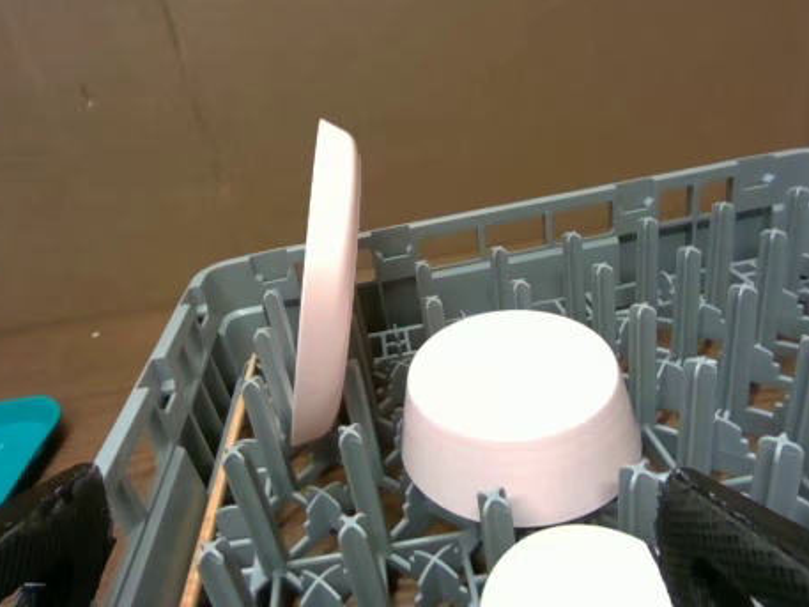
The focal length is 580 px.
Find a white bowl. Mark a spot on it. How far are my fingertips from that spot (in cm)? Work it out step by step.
Where the fingertips would meet: at (379, 497), depth: about 9.5 cm
White bowl: at (521, 427), depth: about 23.9 cm
Forward = object depth - fingertip depth = 23.9 - 9.5 = 14.4 cm
Right of the fingertips: about 5.9 cm
Down from the fingertips: about 2.4 cm
Distance = sqrt(forward^2 + right^2 + down^2) = sqrt(14.4^2 + 5.9^2 + 2.4^2) = 15.7 cm
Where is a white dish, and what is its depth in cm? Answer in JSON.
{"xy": [337, 188], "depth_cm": 26.1}
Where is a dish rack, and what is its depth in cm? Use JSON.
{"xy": [762, 349], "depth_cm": 34.2}
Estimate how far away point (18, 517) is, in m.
0.07
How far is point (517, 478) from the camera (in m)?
0.24
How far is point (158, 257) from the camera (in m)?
0.63
